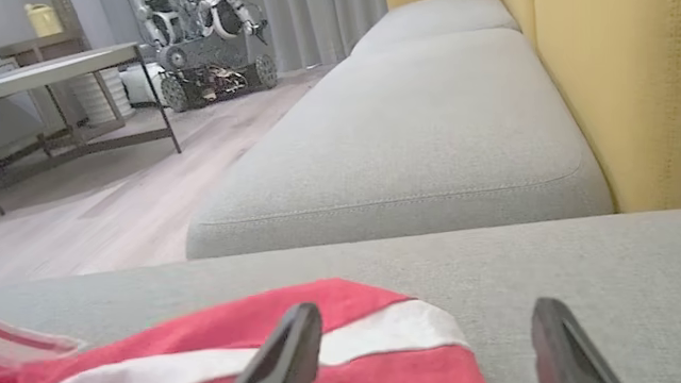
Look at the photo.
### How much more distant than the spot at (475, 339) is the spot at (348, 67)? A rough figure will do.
~1.07 m

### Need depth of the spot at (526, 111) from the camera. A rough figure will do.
~0.78 m

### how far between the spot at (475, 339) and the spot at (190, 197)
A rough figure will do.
~1.74 m

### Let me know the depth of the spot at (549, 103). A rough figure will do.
~0.81 m

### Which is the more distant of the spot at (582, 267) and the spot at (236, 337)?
the spot at (582, 267)

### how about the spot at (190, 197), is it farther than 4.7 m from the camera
nope

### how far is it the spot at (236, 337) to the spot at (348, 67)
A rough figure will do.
~1.18 m

